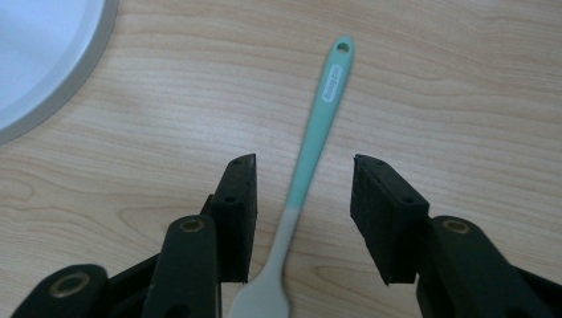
> How far does the spot at (467,127) lie from the point of view of this shot?
17.4 centimetres
> What's the as-the-crow-flies distance from the spot at (336,187) to the spot at (289,36)?
9.9 centimetres
> please estimate depth for the spot at (455,43)
18.2 centimetres
> Depth of the spot at (108,17) from the viewer?
17.8 centimetres
> Where along the depth axis is the spot at (61,65), counting from the camera?
16.9 centimetres
> The spot at (529,66) is how far from the camera?
18.0 centimetres
